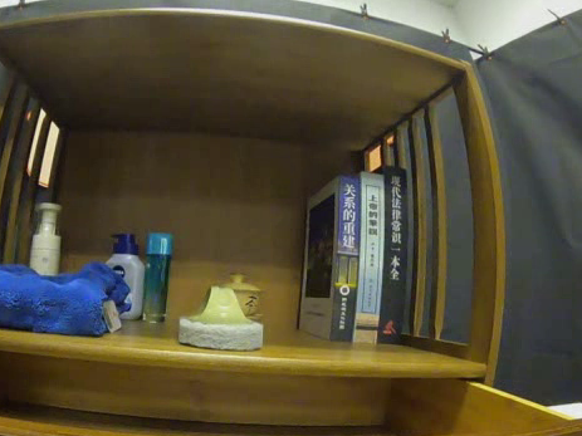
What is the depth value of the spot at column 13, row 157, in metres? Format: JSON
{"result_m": 0.467}
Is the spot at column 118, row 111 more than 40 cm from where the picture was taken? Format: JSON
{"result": true}
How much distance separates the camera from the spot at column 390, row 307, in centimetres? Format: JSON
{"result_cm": 52.5}
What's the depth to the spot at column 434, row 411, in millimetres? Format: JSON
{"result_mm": 373}
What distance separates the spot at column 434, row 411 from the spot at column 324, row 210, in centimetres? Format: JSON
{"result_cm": 35.2}
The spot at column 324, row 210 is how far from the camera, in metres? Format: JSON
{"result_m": 0.613}
